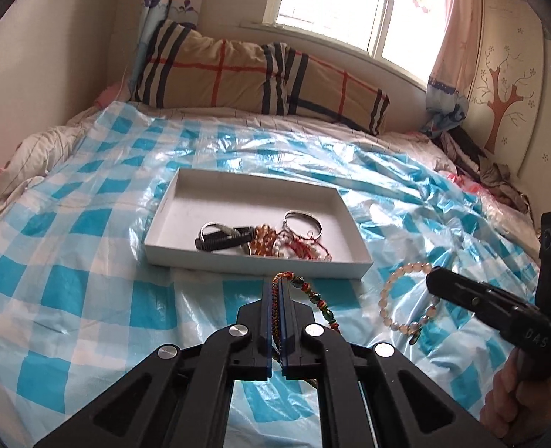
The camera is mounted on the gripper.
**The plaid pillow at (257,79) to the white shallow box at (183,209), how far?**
Around 71.3 cm, point to point.

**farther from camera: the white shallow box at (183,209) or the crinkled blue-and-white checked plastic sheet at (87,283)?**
The white shallow box is deeper.

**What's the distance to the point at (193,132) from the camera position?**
62.4 cm from the camera.

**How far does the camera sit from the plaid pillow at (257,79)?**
I'd say 77.8 cm.

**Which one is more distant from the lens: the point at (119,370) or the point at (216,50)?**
The point at (216,50), I'd say.

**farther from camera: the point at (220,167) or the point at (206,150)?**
Farther: the point at (206,150)

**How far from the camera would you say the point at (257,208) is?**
Maybe 37.0 cm.

